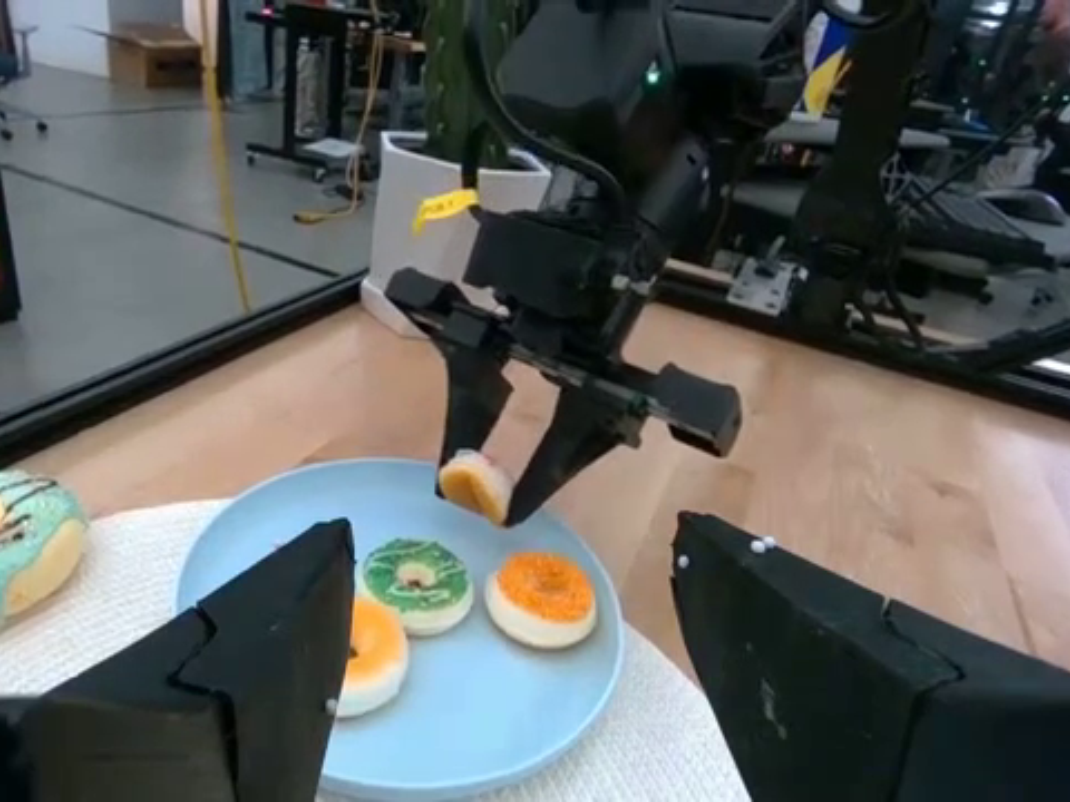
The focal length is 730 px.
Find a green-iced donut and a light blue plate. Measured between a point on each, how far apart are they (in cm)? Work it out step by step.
Green-iced donut: at (413, 578), depth ≈ 31.8 cm
Light blue plate: at (495, 705), depth ≈ 28.5 cm
Offset across the image ≈ 5.5 cm
Depth offset = 31.8 - 28.5 = 3.3 cm
Straight-line distance = √(offset across the image² + depth offset²) = √(5.5² + 3.3²) = 6.4 cm
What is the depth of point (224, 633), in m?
0.069
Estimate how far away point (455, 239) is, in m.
0.533
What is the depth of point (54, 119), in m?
4.767
